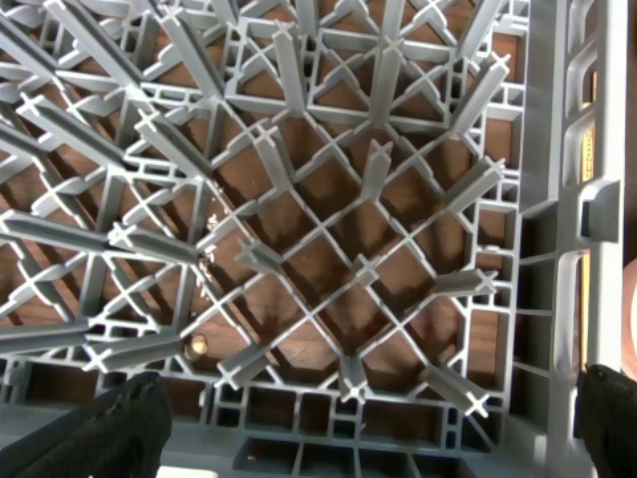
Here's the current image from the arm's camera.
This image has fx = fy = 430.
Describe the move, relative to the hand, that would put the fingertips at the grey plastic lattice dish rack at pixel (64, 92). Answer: 189 mm left, 38 mm up and 209 mm forward from the fingertips.
